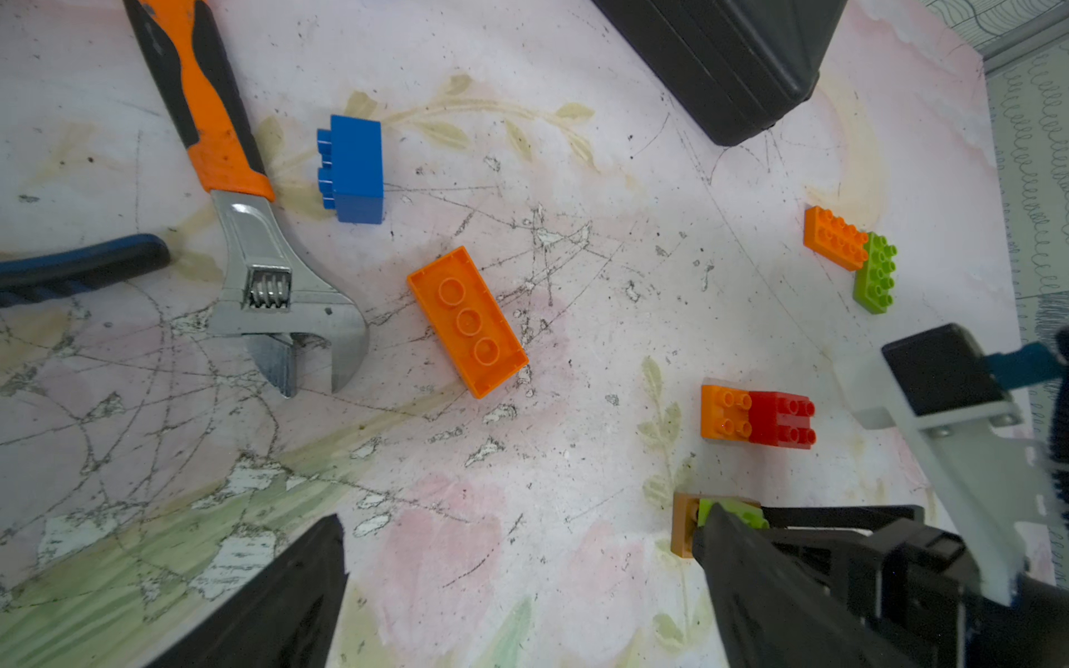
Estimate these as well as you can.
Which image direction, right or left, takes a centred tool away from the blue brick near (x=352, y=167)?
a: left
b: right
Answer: b
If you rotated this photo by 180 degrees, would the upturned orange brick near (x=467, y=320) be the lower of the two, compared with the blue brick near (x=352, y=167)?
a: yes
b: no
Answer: b
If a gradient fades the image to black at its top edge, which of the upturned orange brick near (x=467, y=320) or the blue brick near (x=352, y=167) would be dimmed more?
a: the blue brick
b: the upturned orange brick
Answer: a
